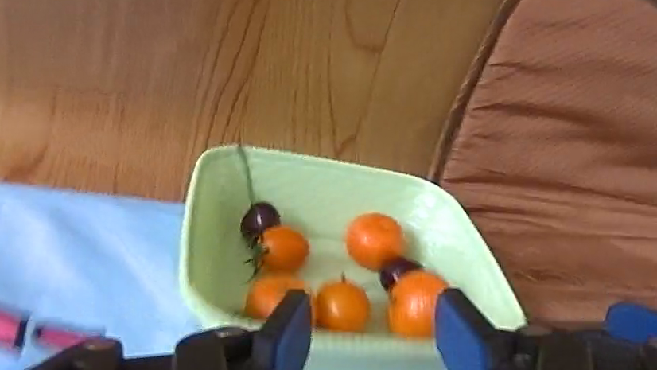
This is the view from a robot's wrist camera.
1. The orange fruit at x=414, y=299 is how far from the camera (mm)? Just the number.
328
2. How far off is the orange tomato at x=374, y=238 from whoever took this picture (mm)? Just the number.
382
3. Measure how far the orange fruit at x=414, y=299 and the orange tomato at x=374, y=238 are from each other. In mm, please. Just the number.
65
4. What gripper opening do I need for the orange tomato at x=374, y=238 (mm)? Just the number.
38
